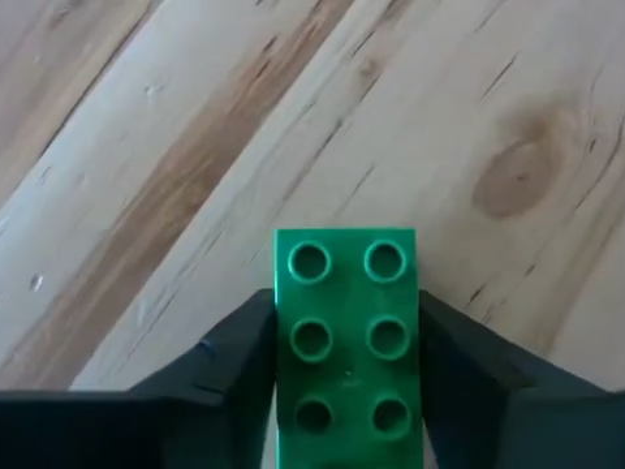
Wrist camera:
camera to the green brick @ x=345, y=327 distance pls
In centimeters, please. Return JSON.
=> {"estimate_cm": 9.0}
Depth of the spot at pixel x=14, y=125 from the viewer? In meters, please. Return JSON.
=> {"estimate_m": 0.111}
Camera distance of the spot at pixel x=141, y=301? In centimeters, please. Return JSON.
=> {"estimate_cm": 10.7}
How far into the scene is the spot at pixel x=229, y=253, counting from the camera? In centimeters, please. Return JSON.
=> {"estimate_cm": 10.9}
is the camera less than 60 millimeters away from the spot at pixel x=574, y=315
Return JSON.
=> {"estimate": false}
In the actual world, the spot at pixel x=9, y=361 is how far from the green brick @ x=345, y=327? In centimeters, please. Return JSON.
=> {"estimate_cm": 8.6}
